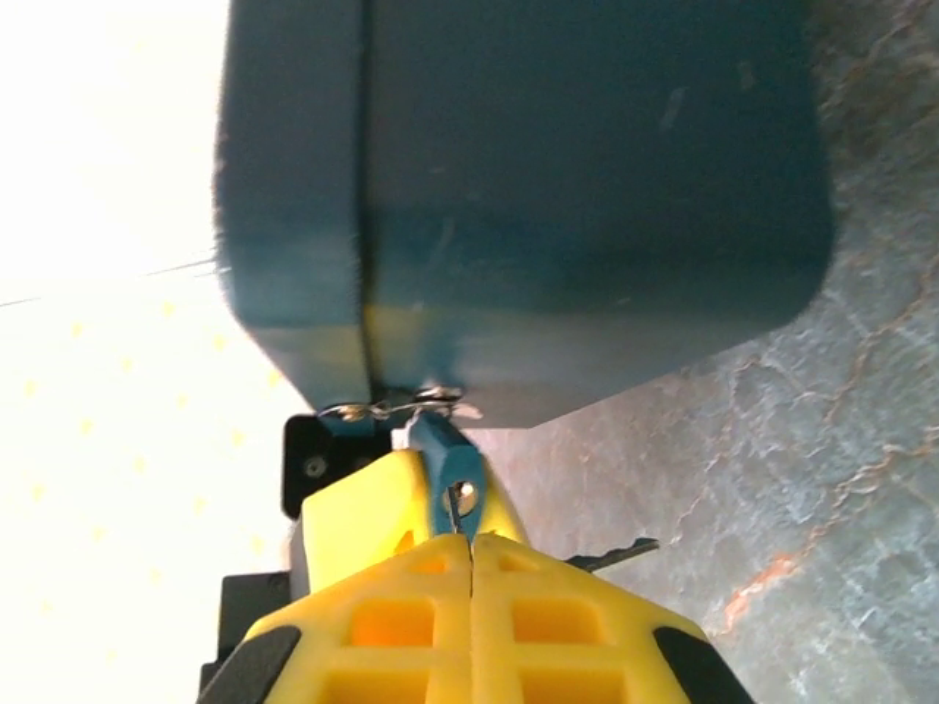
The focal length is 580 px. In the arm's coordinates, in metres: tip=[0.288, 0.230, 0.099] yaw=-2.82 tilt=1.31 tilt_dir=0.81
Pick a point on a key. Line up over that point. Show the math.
Key: at (455, 508)
Spot straight below the gripper: (895, 429)
Gap right in the picture ≈ -0.018 m
Gap up in the picture ≈ -0.022 m
Picture right, in the arm's axes = (cos(yaw), sin(yaw)) = (cos(-2.82), sin(-2.82)) = (-0.949, -0.316)
Picture up, in the arm's axes = (-sin(yaw), cos(yaw)) = (0.316, -0.949)
Move = gap right × picture right + gap up × picture up = -0.018 × (-0.949, -0.316) + (-0.022) × (0.316, -0.949) = (0.010, 0.027) m
New position = tip + move = (0.288, 0.230) + (0.010, 0.027) = (0.298, 0.257) m
Length of the move = √(0.010² + 0.027²) = 0.029 m
Lined up before moving (within 0.02 m)? 0.029 ≥ 0.02, so no
